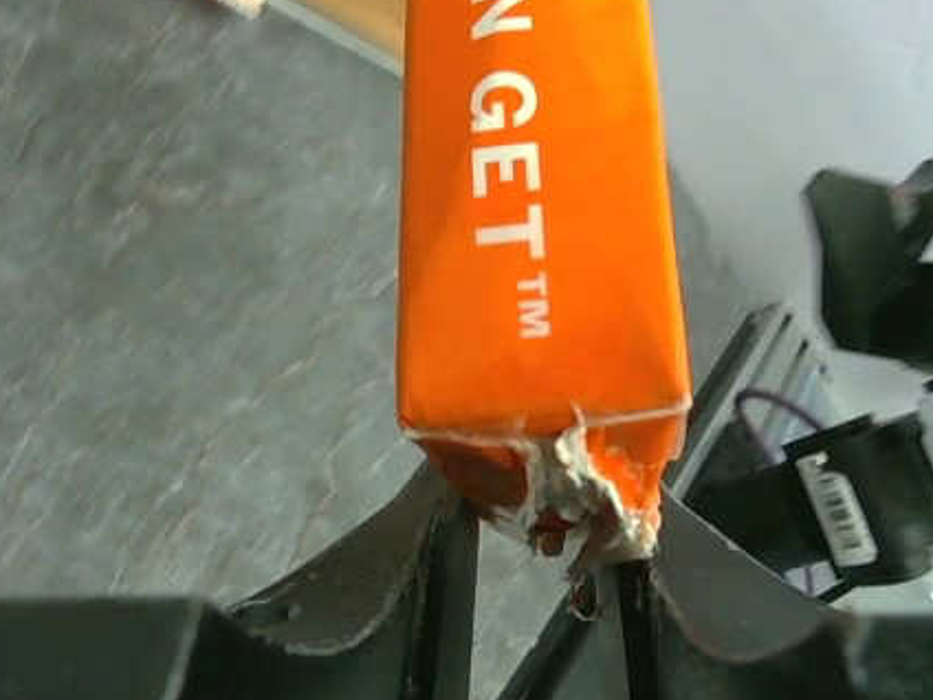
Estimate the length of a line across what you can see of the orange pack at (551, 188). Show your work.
Physical size ≈ 2.4 cm
Edges: (403, 188), (667, 188)
Size in the image = 667 − 403 = 264 px
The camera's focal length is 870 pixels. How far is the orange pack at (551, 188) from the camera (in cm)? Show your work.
Distance = focal length × physical size / size in the image = 870 × 2.4 / 264 = 7.9 cm
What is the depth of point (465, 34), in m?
0.082
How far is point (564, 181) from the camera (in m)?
0.077
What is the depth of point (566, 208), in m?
0.077
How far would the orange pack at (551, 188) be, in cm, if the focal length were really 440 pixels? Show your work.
Distance = focal length × physical size / size in the image = 440 × 2.4 / 264 = 4.0 cm
